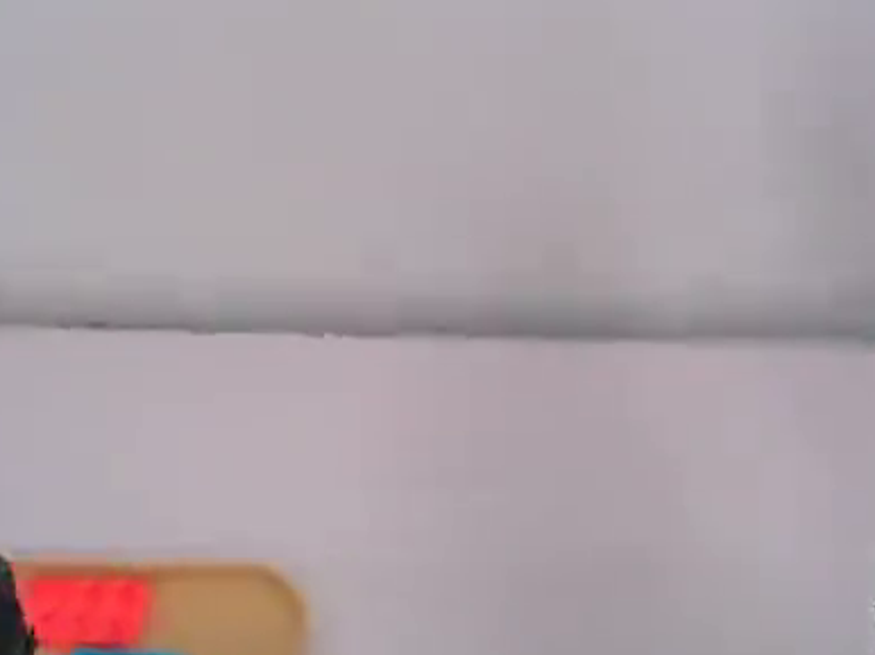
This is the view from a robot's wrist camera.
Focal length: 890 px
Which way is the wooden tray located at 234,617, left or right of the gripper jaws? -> I'd say left.
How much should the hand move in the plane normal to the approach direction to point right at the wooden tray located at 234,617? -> It's 10.3 centimetres to the left and 25.2 centimetres down.
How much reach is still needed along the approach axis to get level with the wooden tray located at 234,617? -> 23.2 centimetres more.
